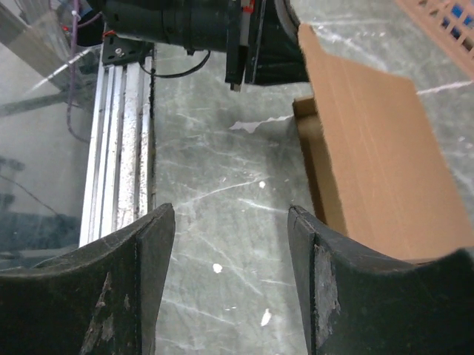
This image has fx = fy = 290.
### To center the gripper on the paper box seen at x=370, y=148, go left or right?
It's right for the paper box seen at x=370, y=148.

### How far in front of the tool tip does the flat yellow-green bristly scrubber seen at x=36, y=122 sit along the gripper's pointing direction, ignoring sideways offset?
I don't see the flat yellow-green bristly scrubber anywhere in the frame.

